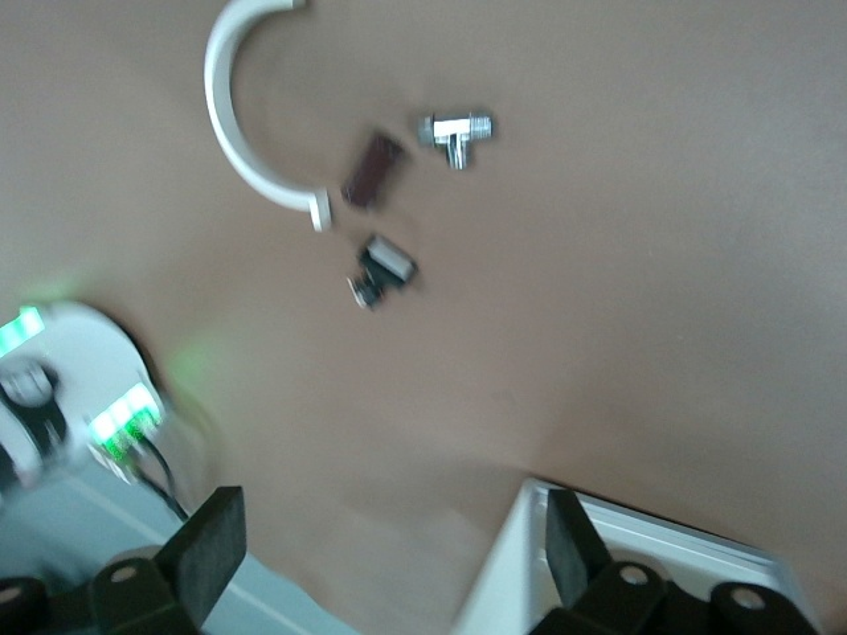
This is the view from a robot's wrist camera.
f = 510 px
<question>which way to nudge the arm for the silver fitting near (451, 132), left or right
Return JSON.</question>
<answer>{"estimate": "right"}</answer>
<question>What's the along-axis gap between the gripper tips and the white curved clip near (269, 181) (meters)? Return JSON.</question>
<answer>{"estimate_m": 0.295}</answer>
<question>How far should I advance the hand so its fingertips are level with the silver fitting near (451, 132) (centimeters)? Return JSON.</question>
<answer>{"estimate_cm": 24.5}</answer>
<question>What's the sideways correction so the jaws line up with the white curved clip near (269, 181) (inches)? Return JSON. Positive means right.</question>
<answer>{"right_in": -5.0}</answer>
